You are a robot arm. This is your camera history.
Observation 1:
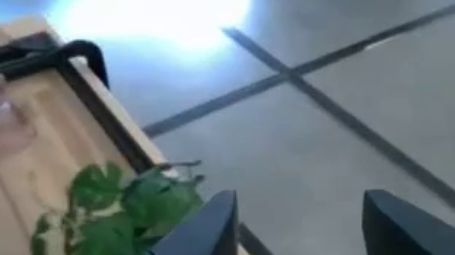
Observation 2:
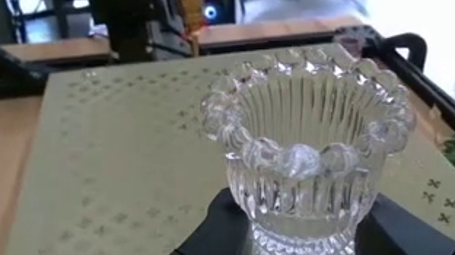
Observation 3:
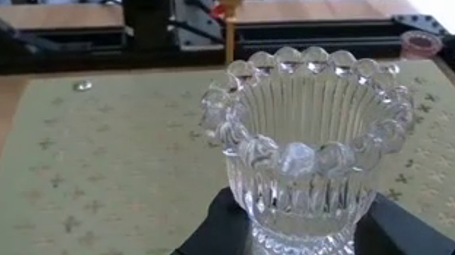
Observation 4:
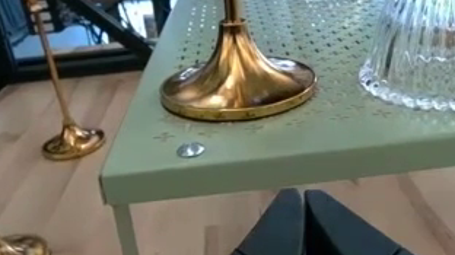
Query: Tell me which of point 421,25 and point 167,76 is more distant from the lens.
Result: point 167,76
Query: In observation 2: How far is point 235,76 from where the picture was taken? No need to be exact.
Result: 0.1 m
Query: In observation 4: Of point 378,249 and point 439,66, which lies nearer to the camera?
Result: point 378,249
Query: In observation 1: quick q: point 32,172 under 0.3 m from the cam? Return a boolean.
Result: false
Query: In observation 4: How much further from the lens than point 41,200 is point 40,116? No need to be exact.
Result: 0.2 m
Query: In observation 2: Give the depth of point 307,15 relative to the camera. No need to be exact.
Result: 3.2 m
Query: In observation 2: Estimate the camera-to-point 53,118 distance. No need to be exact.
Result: 0.3 m
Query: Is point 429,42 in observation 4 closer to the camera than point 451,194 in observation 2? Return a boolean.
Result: true
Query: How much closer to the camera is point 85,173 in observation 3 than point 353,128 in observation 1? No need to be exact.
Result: 1.7 m
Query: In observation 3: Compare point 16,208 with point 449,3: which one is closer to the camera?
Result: point 16,208
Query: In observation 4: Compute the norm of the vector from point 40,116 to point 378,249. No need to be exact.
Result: 0.6 m
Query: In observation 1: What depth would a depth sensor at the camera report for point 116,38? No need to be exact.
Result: 2.4 m
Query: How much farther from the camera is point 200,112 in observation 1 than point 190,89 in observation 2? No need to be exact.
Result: 1.7 m
